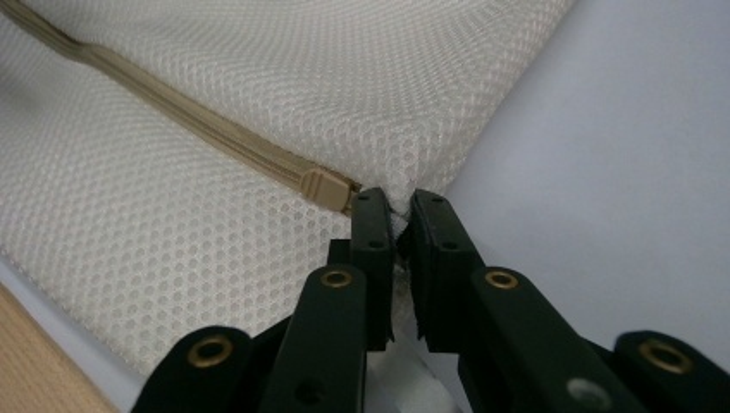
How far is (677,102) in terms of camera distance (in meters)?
0.144

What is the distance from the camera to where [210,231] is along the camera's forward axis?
111 mm

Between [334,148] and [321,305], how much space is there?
58 millimetres

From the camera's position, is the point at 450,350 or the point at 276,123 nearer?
the point at 450,350

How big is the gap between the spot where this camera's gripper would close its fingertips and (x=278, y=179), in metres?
0.042

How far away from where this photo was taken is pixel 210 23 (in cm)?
17.0

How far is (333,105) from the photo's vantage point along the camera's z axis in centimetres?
11.9

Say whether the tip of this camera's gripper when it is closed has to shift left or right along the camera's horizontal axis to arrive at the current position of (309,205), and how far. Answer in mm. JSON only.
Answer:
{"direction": "left", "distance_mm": 26}

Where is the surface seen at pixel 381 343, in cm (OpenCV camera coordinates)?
(0.4, 2.9, 7.9)

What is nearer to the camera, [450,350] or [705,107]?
[450,350]

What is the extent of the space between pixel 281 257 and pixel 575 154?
110 millimetres

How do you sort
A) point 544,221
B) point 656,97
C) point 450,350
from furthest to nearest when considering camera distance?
1. point 656,97
2. point 544,221
3. point 450,350

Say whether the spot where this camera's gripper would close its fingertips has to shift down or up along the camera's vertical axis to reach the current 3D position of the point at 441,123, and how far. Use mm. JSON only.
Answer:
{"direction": "up", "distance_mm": 32}

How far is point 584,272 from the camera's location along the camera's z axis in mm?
114

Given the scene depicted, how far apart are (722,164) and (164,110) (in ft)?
0.675

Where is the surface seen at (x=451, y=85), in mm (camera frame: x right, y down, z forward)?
(29, -40, 121)

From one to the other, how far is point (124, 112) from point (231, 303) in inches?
3.93

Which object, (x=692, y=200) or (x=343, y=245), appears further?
(x=692, y=200)

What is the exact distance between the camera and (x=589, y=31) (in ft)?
0.542

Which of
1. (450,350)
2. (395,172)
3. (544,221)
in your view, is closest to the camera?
(450,350)

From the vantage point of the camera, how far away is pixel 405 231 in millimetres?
102

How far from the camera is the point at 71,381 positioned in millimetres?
107

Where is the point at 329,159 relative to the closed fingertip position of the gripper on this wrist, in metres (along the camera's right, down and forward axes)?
(-0.019, -0.023, 0.001)

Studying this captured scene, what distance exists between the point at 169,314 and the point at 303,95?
7.7cm

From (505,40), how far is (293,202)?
0.094m

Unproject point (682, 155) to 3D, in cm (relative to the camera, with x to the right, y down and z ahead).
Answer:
(11.4, -1.9, 13.2)

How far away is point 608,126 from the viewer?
140mm
